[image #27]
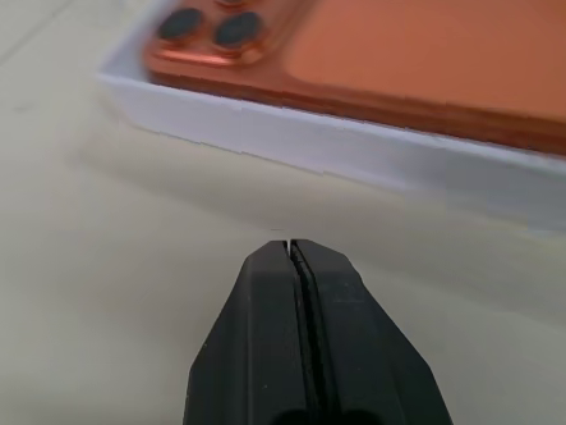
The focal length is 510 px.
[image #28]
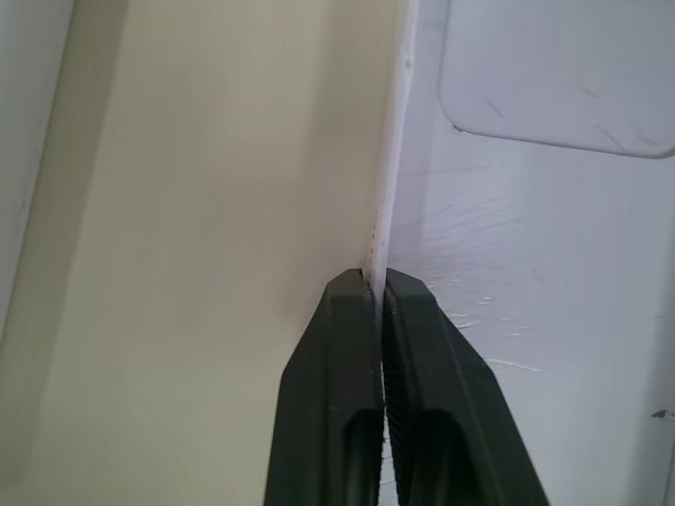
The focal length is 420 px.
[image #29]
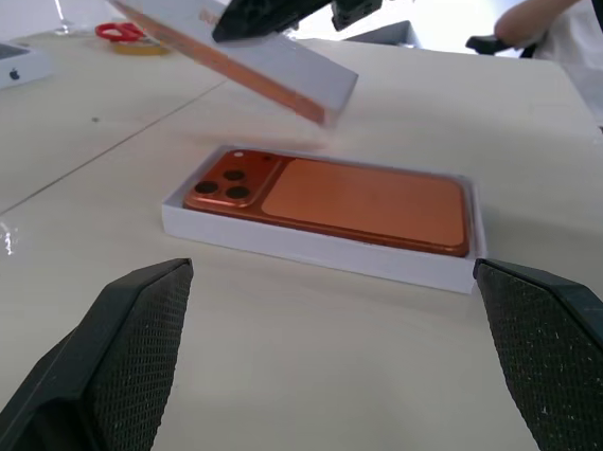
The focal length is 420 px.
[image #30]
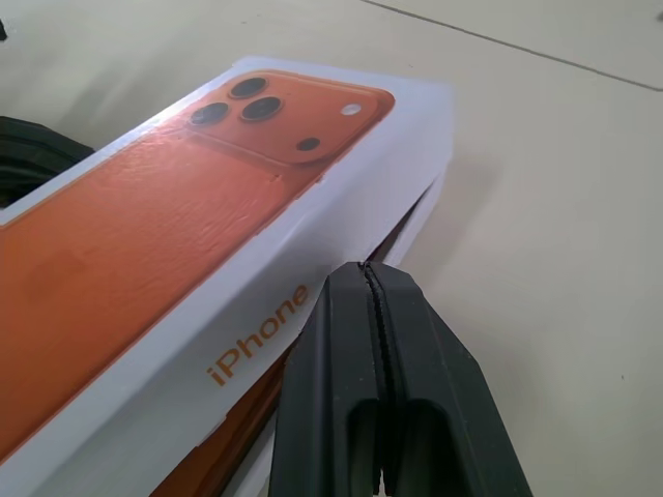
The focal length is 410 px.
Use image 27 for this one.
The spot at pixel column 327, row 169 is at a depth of 5 in.
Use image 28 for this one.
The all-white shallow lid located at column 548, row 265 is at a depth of 5 in.
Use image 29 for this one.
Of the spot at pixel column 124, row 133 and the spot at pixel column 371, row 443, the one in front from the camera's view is the spot at pixel column 371, row 443.
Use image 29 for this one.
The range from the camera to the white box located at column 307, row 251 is 9 in.
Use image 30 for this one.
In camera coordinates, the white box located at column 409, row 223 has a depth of 5 in.
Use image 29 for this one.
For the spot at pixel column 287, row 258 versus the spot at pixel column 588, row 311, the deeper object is the spot at pixel column 287, row 258.
